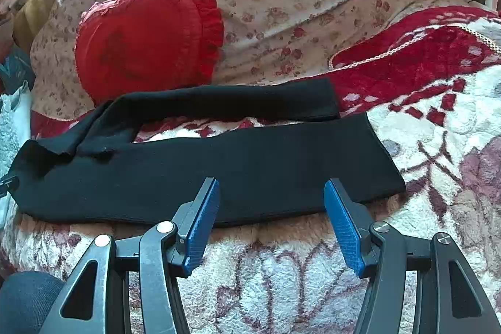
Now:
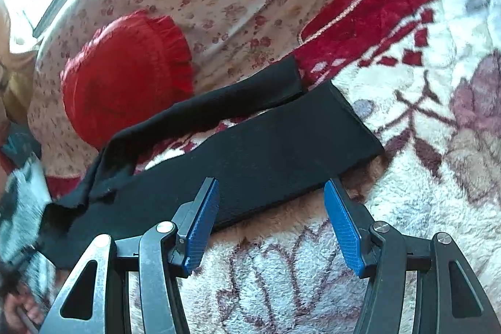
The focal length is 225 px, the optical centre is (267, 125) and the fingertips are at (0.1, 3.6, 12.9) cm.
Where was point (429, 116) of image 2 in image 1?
[443, 171]
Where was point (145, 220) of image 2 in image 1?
[143, 192]
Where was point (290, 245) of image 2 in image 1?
[303, 255]
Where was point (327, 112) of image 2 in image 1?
[361, 142]
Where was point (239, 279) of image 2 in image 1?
[244, 278]
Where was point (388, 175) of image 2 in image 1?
[403, 212]
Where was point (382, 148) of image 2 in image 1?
[404, 187]
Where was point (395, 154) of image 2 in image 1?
[412, 195]
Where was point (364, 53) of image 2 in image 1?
[395, 98]
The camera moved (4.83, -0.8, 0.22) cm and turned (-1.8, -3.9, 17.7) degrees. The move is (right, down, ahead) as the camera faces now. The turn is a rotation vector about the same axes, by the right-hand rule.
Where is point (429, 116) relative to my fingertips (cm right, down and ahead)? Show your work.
Same point in image 1: (443, 171)
Lens distortion: too large to triangulate
Estimated depth: about 14.2 cm
Right of the camera: about 12.6 cm
Down from the camera: about -0.7 cm
From the fingertips = (right, down, depth) - fingertips = (12.6, -0.7, 14.2) - (0.1, 3.6, 12.9) = (12.5, -4.3, 1.3) cm
Would closing now pinch that exact spot? no
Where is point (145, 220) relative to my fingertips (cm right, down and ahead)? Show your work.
Same point in image 1: (143, 192)
Lens distortion: too large to triangulate
Estimated depth: about 19.6 cm
Right of the camera: about -12.8 cm
Down from the camera: about 9.9 cm
From the fingertips = (right, down, depth) - fingertips = (-12.8, 9.9, 19.6) - (0.1, 3.6, 12.9) = (-12.9, 6.3, 6.7) cm
Would closing now pinch that exact spot? no
